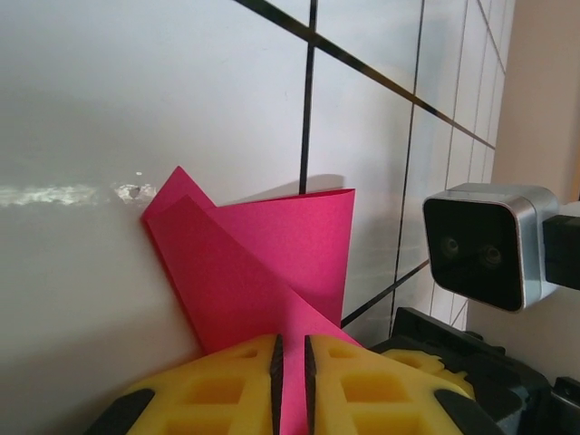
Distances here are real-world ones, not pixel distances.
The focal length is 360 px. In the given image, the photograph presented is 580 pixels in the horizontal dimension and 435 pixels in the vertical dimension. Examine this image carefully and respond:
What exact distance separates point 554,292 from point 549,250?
2.0 centimetres

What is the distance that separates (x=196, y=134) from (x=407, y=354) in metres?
0.116

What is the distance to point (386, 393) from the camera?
0.072 m

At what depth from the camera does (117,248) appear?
0.063m

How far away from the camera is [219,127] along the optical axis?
7.9 cm

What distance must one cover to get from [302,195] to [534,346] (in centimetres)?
11.1

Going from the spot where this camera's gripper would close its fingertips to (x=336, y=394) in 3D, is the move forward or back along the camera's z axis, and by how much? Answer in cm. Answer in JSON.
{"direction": "back", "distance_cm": 3.1}

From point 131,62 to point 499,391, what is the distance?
0.137m

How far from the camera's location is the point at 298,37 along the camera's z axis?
9.7 cm

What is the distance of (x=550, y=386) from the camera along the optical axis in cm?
12.3

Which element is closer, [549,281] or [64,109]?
[64,109]

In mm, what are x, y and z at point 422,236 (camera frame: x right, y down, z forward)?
(88, 11, 235)

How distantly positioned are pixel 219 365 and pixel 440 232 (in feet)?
0.357

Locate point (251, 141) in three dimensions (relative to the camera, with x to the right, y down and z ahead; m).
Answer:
(-0.009, -0.019, 0.088)

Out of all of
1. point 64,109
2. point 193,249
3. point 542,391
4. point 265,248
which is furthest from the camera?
point 542,391

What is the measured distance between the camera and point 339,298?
13.4 cm

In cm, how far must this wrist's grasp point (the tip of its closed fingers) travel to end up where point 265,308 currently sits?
1.4

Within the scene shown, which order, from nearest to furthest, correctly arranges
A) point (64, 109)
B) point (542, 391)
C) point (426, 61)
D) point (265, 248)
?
1. point (64, 109)
2. point (265, 248)
3. point (542, 391)
4. point (426, 61)

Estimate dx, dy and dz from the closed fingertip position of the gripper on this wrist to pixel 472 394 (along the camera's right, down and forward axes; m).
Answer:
(0.058, 0.022, 0.021)

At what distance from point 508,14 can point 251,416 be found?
55.1cm

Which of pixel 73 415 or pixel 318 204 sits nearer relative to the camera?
pixel 73 415

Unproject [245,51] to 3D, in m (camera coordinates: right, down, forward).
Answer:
(-0.010, -0.039, 0.082)

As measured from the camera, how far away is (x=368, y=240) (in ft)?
0.520

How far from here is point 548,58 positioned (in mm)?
516

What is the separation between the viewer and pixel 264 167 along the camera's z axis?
0.093 m

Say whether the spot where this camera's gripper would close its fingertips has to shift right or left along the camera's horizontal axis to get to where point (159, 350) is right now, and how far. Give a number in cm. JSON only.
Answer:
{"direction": "left", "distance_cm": 2.8}

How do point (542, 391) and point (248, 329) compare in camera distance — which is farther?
point (542, 391)
